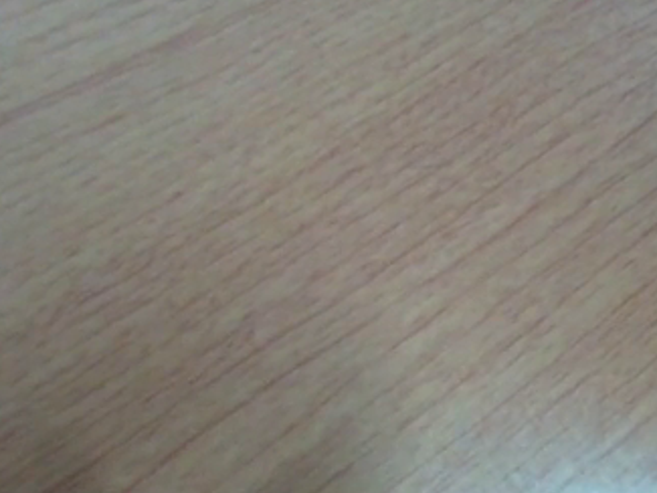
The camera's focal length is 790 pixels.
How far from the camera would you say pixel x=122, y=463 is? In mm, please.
111
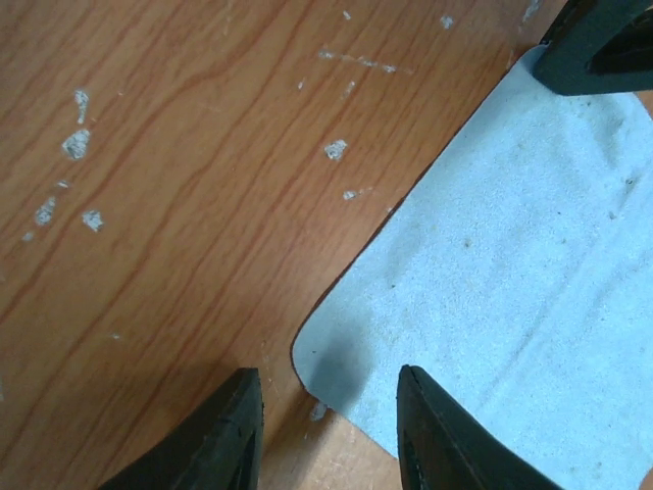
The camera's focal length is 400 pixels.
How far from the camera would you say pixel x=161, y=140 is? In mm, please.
91
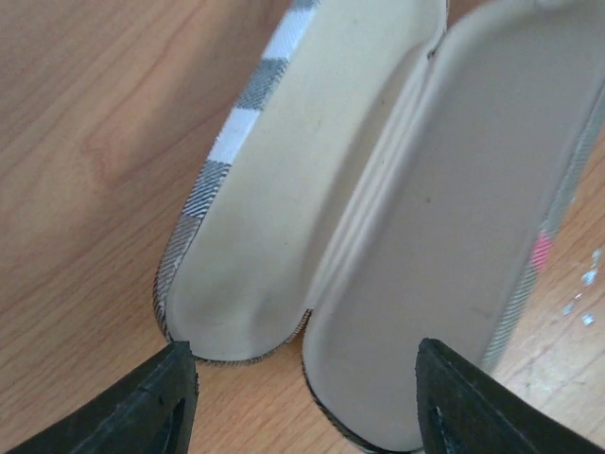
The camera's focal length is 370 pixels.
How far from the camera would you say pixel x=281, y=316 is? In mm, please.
132
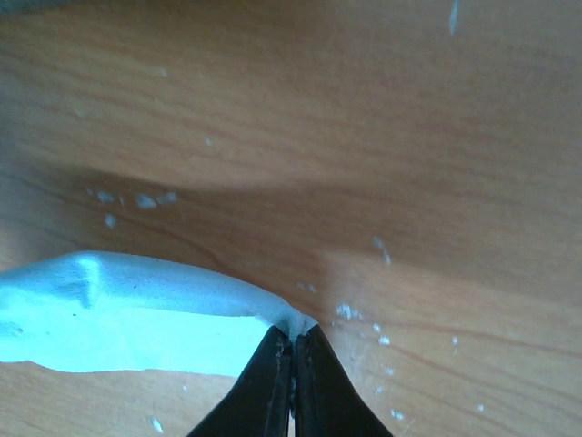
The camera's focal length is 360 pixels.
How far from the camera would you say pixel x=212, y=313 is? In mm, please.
118
